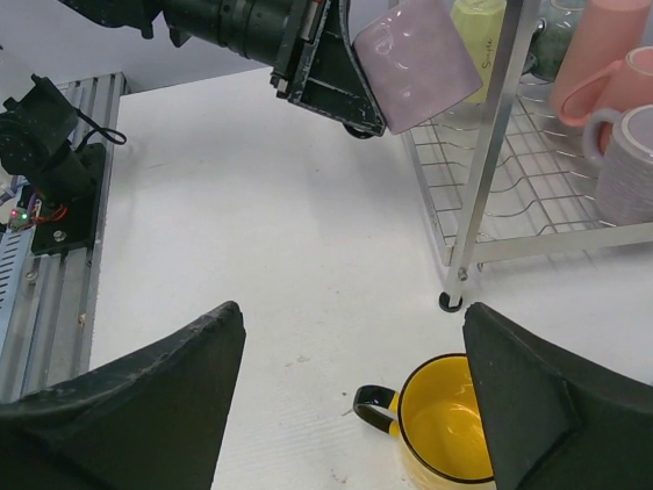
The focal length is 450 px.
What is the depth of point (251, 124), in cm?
66.3
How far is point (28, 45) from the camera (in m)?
0.722
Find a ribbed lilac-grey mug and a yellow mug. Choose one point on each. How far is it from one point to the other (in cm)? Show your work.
Ribbed lilac-grey mug: pixel (411, 52), depth ≈ 35.4 cm
Yellow mug: pixel (438, 426), depth ≈ 37.7 cm
Difference in the image plane ≈ 30.4 cm
Depth difference = 37.7 - 35.4 = 2.3 cm
Distance = √(difference in the image plane² + depth difference²) = √(30.4² + 2.3²) = 30.5 cm
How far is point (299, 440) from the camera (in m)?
0.382
